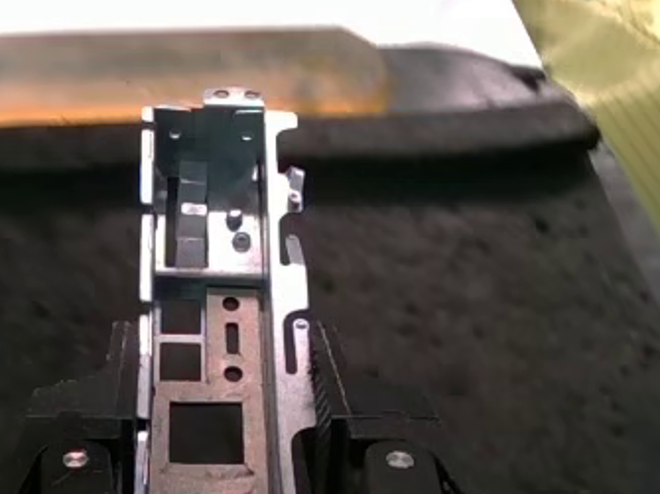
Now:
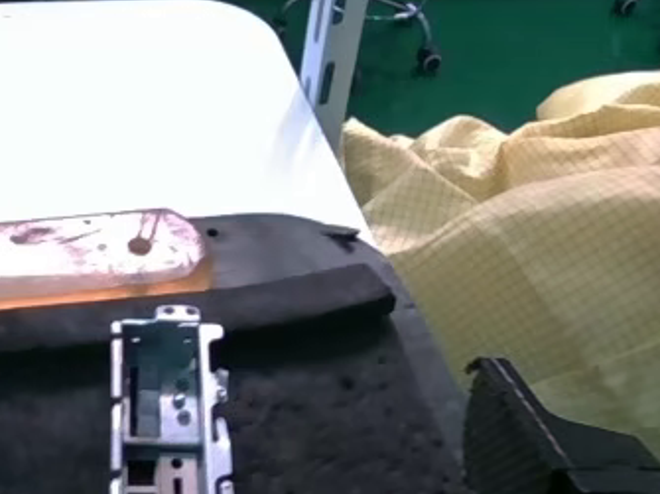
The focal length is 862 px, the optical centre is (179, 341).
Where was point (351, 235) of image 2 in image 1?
[540, 76]
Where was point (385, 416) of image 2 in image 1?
[586, 262]
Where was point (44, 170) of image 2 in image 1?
out of view
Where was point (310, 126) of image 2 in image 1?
out of view
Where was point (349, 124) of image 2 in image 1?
out of view
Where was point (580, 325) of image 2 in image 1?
out of view
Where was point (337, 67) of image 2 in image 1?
out of view
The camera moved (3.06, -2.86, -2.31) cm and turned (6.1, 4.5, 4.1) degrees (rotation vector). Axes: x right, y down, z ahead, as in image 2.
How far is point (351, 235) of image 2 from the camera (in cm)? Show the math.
Same point in image 1: (540, 76)
Lens distortion: small
Without the rotation = (540, 76) rotated by (-6.1, -4.5, -4.1) degrees = (439, 158)
Parallax in x = 439 - 351 = 88 px
Pixels from centre = 439 - 179 = 260 px
Depth = (focal length * move right - pixels from centre * move ahead) / parallax = (862 * 3.06 - 260 * (-2.31)) / 88 = (2637.72 - (-600.6)) / 88 = 3238.32 / 88 = 36.8 cm
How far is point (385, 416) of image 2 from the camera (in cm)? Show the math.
Same point in image 1: (586, 262)
Lens distortion: small
Without the rotation = (586, 262) rotated by (-6.1, -4.5, -4.1) degrees = (501, 330)
Parallax in x = 501 - 385 = 116 px
Pixels from centre = 501 - 179 = 322 px
Depth = (focal length * move right - pixels from centre * move ahead) / parallax = (862 * 3.06 - 322 * (-2.31)) / 116 = (2637.72 - (-743.82)) / 116 = 3381.54 / 116 = 29.2 cm
